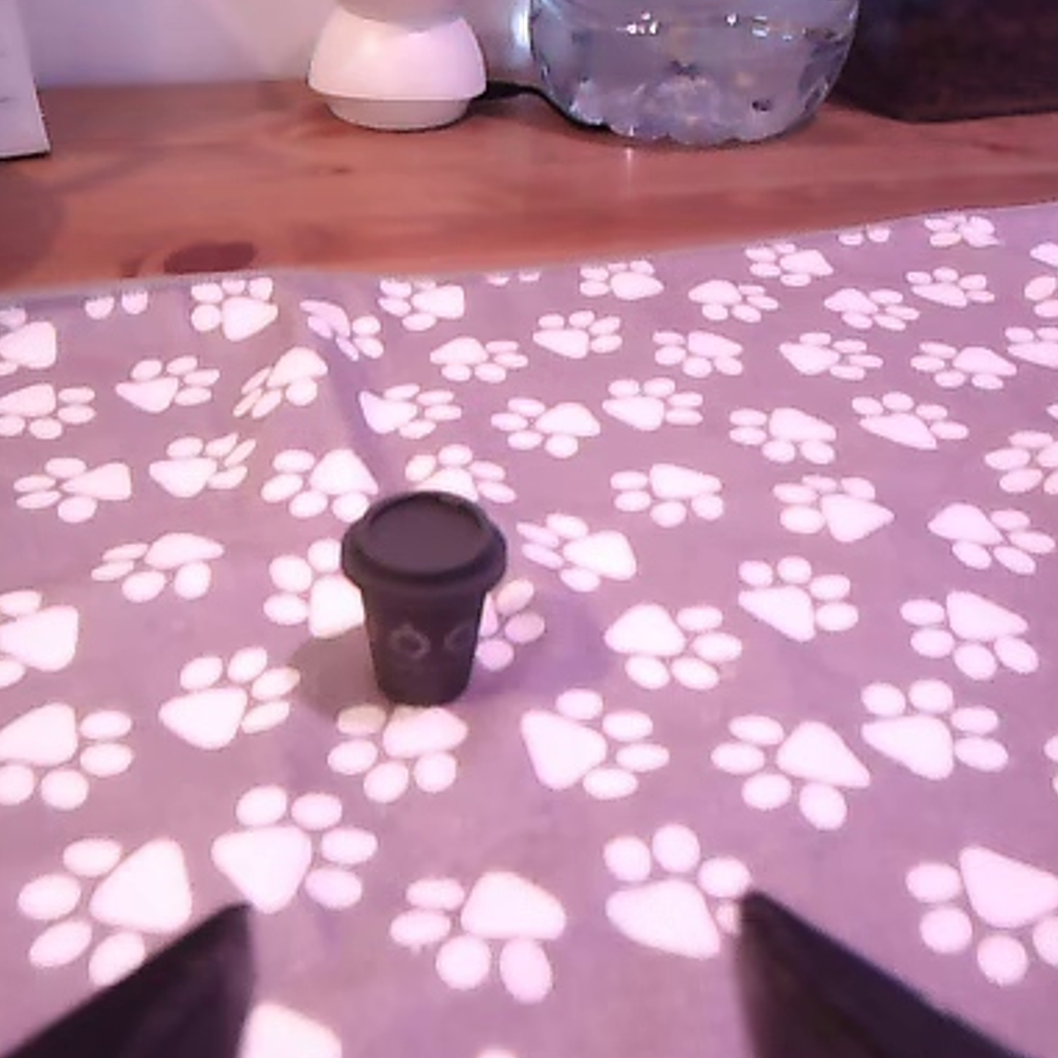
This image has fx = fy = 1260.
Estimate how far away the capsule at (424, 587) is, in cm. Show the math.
Physical size ≈ 4.8 cm
Edge pixels: (424, 492), (424, 706)
Size in pixels = 706 − 492 = 214 px
Distance from the camera = focal length × physical size ÷ size in pixels = 1260 × 4.8 ÷ 214 = 28.3 cm
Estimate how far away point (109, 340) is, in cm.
41.0
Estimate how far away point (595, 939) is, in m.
0.238
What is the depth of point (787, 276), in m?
0.464
